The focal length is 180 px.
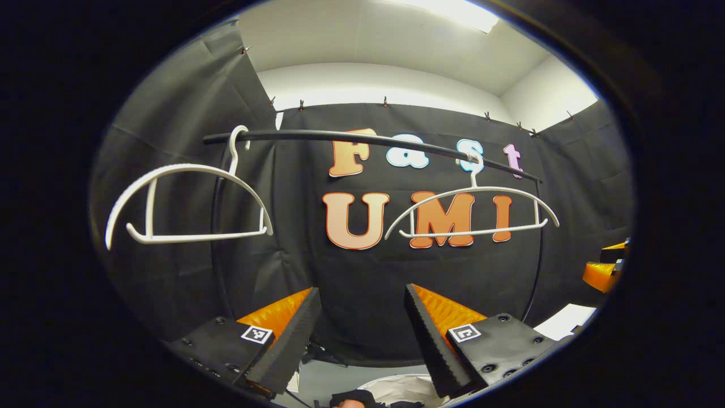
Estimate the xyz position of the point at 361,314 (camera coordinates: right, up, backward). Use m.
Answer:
(-0.008, -0.726, -0.896)

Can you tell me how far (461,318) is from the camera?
0.076 metres

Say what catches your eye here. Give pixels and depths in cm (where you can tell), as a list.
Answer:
- black rail (362, 136): 27.4 cm
- white hamper (396, 388)
- white sheet (567, 320)

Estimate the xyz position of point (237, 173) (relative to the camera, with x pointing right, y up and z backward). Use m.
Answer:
(-0.548, 0.160, -0.643)

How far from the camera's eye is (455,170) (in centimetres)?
94.0

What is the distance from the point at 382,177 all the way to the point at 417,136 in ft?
1.237

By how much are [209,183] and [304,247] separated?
2.108 feet

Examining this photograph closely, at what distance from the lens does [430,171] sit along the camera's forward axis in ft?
3.116

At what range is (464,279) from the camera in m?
0.853

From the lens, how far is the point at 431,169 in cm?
95.1

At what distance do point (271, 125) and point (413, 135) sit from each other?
0.911 m

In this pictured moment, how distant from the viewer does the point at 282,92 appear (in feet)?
4.135

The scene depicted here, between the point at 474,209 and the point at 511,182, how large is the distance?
0.407 m

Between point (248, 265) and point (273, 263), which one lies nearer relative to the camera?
point (248, 265)

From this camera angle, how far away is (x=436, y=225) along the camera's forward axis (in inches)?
35.59

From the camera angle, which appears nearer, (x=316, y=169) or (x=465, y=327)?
(x=465, y=327)

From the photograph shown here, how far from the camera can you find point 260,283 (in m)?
0.734

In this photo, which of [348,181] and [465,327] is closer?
[465,327]
